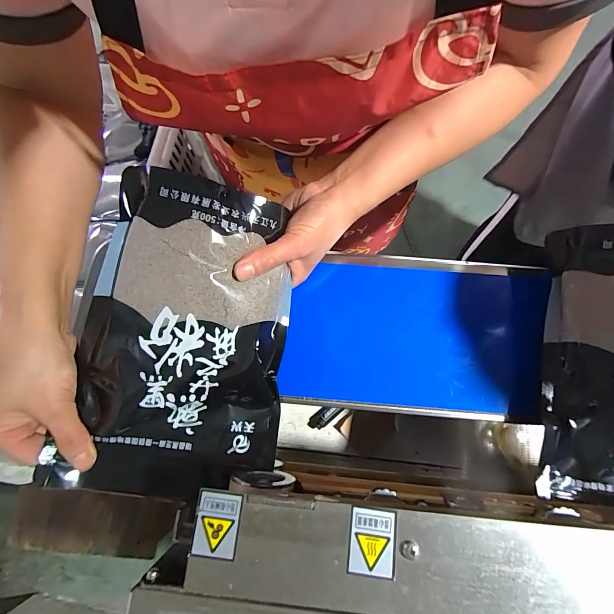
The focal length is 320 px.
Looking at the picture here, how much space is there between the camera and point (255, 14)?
0.168 meters

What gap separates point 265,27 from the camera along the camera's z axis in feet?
0.563

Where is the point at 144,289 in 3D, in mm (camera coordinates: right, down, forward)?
(-124, -13, 246)

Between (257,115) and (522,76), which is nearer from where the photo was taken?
(257,115)

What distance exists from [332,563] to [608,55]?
0.632 metres

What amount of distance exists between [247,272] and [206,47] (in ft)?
0.461

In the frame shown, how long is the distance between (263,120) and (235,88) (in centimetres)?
2.6

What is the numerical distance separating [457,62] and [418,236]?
3.425ft

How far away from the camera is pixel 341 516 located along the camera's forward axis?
19.0 cm

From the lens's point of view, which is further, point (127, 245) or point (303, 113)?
point (127, 245)

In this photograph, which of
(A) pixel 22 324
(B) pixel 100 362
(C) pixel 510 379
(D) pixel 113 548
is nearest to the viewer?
(A) pixel 22 324

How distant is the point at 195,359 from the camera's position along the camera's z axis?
0.254 meters

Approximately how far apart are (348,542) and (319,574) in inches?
0.91

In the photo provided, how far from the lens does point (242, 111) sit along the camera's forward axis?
19.6 centimetres

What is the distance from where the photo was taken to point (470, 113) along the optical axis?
27.4 cm

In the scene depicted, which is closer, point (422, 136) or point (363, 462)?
point (422, 136)

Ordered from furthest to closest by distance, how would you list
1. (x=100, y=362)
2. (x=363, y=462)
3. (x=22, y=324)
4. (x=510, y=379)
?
1. (x=363, y=462)
2. (x=510, y=379)
3. (x=100, y=362)
4. (x=22, y=324)

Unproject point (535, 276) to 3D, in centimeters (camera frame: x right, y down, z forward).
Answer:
(21.0, -2.8, 29.6)

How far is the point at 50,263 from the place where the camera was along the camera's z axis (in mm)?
248

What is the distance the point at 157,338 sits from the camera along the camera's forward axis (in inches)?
9.70

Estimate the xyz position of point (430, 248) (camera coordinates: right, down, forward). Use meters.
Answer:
(0.442, -0.208, 1.150)

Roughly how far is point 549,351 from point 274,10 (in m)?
0.325

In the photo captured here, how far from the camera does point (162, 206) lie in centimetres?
24.0
